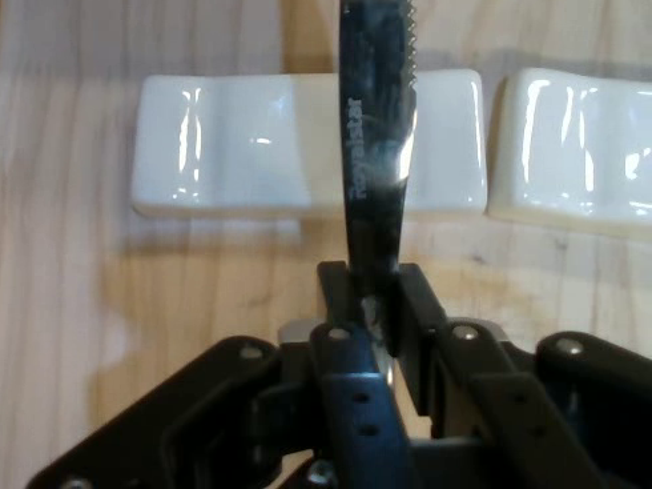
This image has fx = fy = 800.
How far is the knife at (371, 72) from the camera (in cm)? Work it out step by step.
Real span ~ 1.5 cm
Endpoints: (339, 72), (413, 72)
Span in pixels = 413 - 339 = 74 px
Depth = focal length * real span / span in pixels = 800 * 1.5 / 74 = 16.2 cm
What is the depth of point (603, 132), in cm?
23.4
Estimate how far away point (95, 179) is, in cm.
27.0
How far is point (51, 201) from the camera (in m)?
0.271
